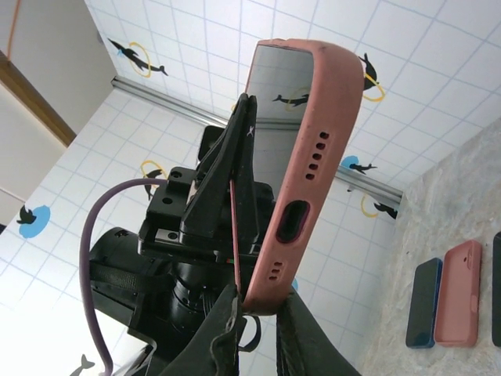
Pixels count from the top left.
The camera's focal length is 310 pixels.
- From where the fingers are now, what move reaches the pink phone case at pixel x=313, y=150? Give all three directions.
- right: 1.0 cm; up: 5.3 cm; back: 1.1 cm
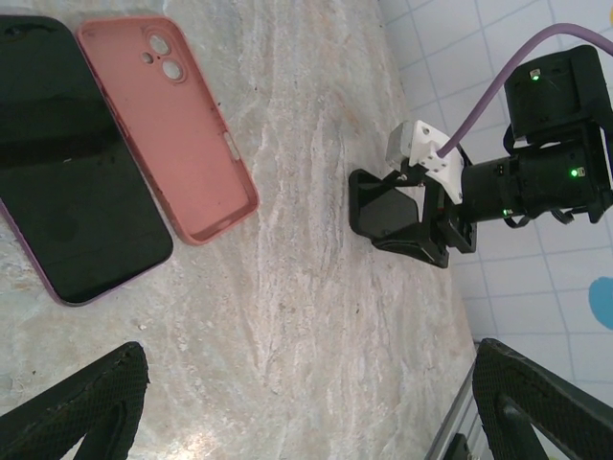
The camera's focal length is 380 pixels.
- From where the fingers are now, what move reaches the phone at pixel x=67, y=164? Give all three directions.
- left: 12.7 cm; up: 1.4 cm; forward: 12.0 cm
